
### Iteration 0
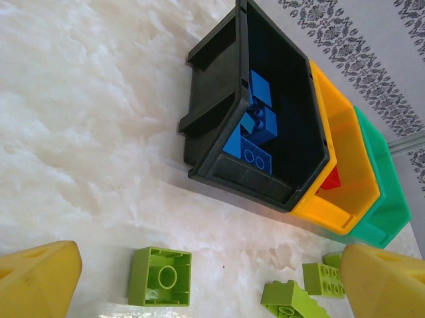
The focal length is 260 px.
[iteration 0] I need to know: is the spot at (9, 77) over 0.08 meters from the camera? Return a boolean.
true
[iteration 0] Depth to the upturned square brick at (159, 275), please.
Approximately 0.154 meters.

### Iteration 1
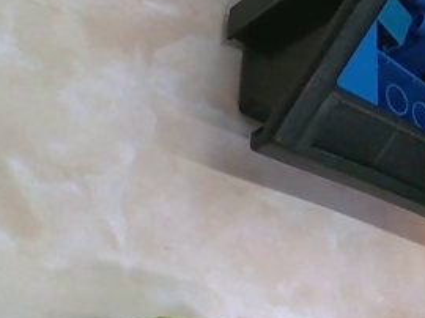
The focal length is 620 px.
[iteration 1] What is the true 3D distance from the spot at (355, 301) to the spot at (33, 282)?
Around 0.118 meters.
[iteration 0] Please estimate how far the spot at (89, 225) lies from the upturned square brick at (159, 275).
0.053 meters
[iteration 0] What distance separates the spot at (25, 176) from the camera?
I'd estimate 0.145 meters.
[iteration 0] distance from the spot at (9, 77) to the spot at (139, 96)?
The distance is about 0.089 meters.
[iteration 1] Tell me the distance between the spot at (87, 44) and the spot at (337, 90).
My estimate is 0.077 meters.
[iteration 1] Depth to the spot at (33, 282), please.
I'd estimate 0.163 meters.
